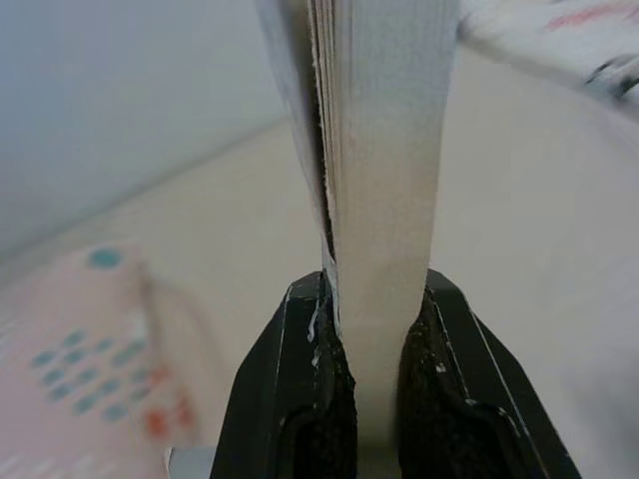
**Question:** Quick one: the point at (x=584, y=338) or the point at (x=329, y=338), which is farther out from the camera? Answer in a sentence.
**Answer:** Comparing the point at (x=329, y=338) with the point at (x=584, y=338), the object at greater depth is the point at (x=584, y=338).

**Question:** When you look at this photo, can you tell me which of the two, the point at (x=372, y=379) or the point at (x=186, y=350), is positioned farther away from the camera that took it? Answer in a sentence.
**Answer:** Comparing the point at (x=186, y=350) and the point at (x=372, y=379), the more distant object is the point at (x=186, y=350).

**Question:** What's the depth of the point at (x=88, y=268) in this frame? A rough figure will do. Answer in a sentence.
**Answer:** From where the picture was taken, the point at (x=88, y=268) is about 18 inches away.

